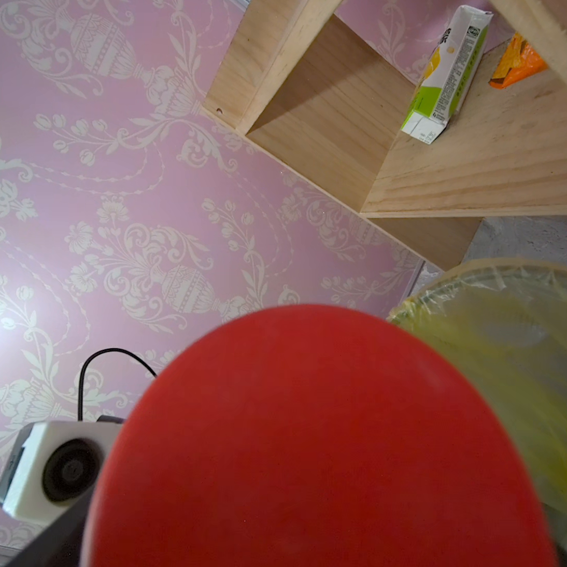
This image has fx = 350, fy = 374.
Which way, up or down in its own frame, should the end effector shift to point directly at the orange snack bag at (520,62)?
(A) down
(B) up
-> (B) up
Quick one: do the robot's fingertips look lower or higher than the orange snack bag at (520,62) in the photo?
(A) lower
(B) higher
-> (A) lower
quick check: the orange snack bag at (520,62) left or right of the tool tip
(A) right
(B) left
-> (A) right
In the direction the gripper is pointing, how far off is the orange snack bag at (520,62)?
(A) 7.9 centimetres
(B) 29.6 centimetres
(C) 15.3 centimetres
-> (B) 29.6 centimetres
